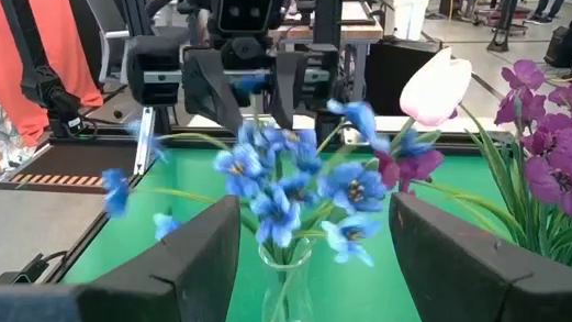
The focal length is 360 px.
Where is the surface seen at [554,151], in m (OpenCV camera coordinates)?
(0.153, -0.006, 0.205)

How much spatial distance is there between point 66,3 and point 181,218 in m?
3.226

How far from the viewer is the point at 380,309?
1.392 ft

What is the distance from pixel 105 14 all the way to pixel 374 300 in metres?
2.724

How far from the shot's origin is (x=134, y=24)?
2.151 feet

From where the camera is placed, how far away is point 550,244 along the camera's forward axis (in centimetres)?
25.6

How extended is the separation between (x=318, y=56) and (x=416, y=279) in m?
0.252

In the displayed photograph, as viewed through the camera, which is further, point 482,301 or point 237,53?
point 237,53

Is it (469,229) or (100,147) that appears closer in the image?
(469,229)

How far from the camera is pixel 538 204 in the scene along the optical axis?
25.2 cm

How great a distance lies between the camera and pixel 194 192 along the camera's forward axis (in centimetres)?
63.6

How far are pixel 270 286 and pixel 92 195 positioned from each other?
207.5cm

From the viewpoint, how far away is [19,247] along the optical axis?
1.696m

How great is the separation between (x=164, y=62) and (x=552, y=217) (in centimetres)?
30.9

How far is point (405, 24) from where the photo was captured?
4374mm

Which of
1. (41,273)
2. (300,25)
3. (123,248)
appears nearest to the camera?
(41,273)

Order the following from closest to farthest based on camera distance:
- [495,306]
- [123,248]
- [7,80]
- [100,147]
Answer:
[495,306] < [123,248] < [100,147] < [7,80]

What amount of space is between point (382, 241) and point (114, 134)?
2.128ft

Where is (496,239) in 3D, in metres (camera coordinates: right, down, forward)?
(0.044, 0.016, 0.075)

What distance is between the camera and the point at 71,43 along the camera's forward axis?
3015 mm

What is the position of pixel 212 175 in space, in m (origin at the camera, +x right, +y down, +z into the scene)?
(-0.143, 0.027, 0.684)

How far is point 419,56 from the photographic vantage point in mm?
2482
